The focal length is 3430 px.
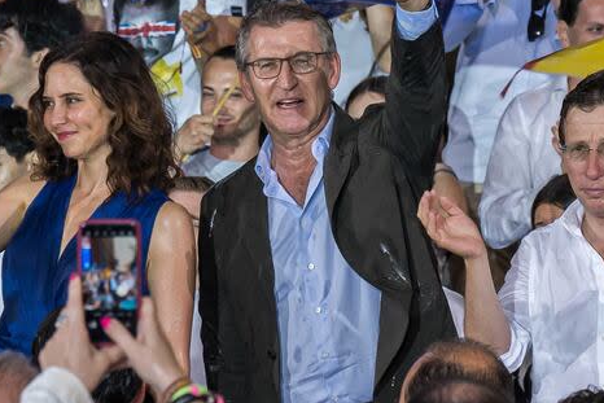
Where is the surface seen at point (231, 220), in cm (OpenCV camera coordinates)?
(-19, 5, 939)

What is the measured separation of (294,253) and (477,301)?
1.87 feet

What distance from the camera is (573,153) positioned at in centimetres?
981

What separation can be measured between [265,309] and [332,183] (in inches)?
15.1

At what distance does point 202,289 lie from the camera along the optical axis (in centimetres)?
952

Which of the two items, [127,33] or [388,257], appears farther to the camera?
[127,33]

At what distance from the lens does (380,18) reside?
14.5m

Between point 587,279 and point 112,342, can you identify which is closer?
point 112,342

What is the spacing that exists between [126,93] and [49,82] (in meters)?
0.23

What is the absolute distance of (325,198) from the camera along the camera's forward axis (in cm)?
913

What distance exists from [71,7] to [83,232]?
7619 mm

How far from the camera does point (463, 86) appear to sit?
1442 centimetres

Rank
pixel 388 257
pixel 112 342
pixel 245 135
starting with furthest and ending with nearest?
pixel 245 135, pixel 388 257, pixel 112 342

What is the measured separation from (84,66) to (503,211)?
10.9 ft

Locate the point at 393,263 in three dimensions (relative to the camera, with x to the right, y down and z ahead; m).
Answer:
(0.24, 0.16, 8.93)

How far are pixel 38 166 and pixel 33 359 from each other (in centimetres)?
149

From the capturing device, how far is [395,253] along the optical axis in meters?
8.95

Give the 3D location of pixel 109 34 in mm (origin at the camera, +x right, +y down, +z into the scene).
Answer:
(-565, -491, 10069)

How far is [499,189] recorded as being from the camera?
13.0 meters

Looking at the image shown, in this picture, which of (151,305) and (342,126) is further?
(342,126)

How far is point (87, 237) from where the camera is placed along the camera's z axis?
5.94 meters

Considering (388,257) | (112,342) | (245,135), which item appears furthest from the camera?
(245,135)

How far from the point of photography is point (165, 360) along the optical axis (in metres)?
5.78
